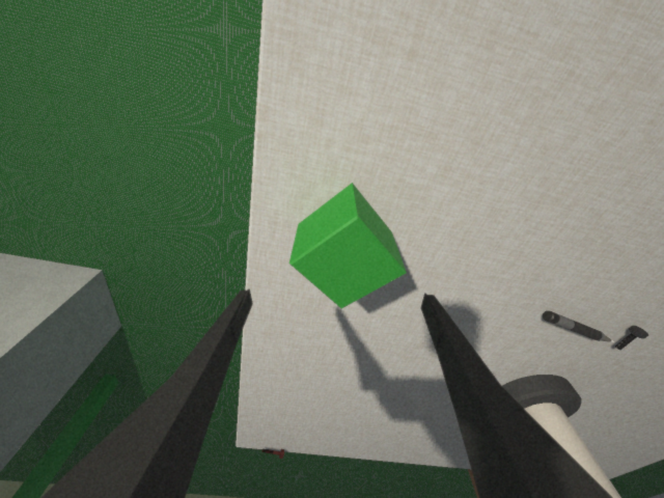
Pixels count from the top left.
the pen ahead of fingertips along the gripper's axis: 76 mm
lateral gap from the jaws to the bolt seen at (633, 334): 273 mm to the right
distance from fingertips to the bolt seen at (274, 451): 431 mm
